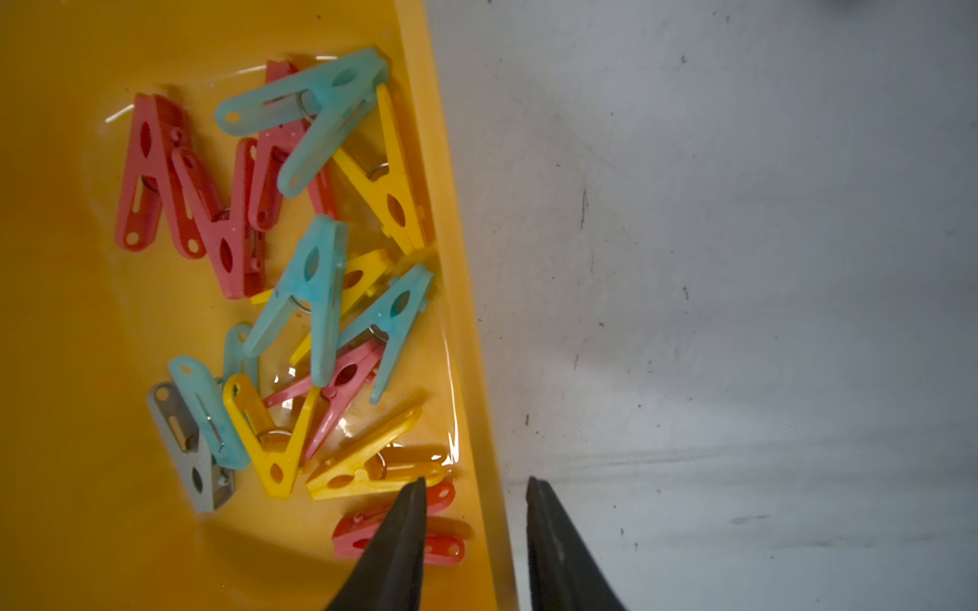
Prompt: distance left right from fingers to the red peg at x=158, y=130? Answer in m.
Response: 0.122 meters left.

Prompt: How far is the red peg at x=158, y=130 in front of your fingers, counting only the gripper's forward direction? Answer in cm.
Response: 7.8 centimeters.

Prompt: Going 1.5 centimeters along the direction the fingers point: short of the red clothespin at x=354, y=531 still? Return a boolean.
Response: True

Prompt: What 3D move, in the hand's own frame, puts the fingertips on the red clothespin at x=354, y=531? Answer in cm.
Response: 5.4 centimeters left, 5.7 centimeters down and 2.7 centimeters forward.

